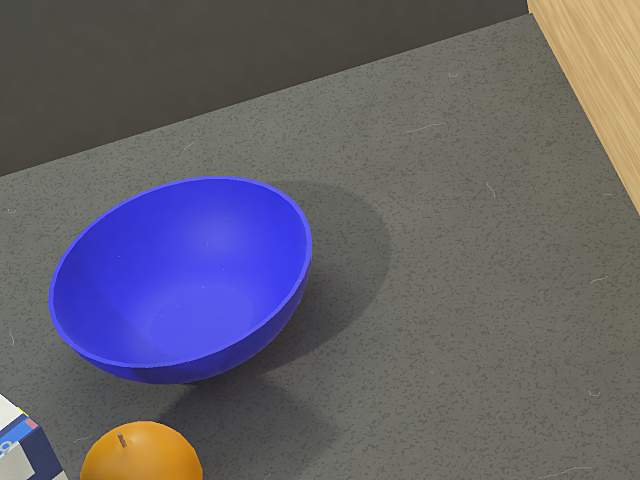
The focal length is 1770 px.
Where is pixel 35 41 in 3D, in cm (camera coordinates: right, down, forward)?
(-21.6, -15.1, 134.5)

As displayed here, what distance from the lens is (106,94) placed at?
4.551 ft

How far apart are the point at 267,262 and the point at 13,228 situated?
0.210 metres

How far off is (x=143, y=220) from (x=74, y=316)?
0.277 ft

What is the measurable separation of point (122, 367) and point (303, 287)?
0.382ft

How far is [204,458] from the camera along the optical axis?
1.025 meters

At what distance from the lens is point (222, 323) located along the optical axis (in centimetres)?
109.9

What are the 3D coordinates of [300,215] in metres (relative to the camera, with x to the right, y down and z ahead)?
(-0.012, -0.015, 1.081)

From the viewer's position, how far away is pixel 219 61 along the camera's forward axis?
1388 mm

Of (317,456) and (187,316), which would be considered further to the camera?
(187,316)

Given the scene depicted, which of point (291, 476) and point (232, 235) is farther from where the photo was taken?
point (232, 235)

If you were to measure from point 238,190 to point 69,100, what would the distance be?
30.7 cm

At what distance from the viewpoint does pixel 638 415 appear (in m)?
0.974

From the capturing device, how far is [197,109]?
1412 mm

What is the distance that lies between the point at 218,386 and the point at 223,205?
13.0cm

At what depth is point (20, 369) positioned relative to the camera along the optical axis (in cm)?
111.7

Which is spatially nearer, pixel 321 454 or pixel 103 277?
pixel 321 454

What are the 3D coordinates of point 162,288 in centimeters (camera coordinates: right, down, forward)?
(-10.1, 3.1, 113.4)

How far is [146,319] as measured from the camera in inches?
43.99

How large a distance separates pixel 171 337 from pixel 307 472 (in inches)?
5.93

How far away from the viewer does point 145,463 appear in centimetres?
95.0
